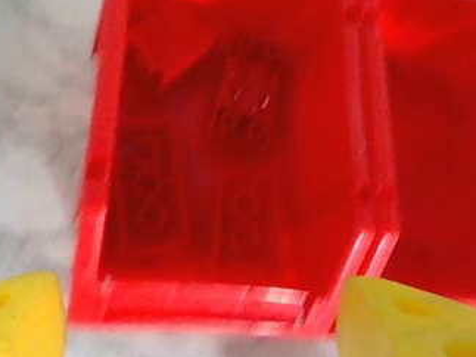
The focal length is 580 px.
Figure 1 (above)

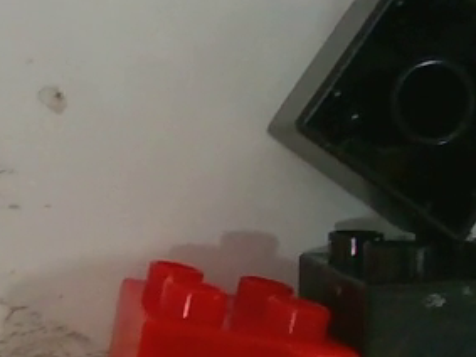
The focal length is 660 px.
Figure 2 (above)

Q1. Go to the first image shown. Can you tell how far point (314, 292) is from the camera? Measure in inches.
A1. About 10.5 in.

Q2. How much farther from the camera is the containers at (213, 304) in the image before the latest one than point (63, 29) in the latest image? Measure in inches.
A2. 5.6 in.

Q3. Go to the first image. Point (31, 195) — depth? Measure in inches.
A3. About 11.1 in.

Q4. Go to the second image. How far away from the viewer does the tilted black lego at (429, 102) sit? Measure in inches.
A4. About 4.1 in.

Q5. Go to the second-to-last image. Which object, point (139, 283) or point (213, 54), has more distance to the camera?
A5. Point (213, 54).

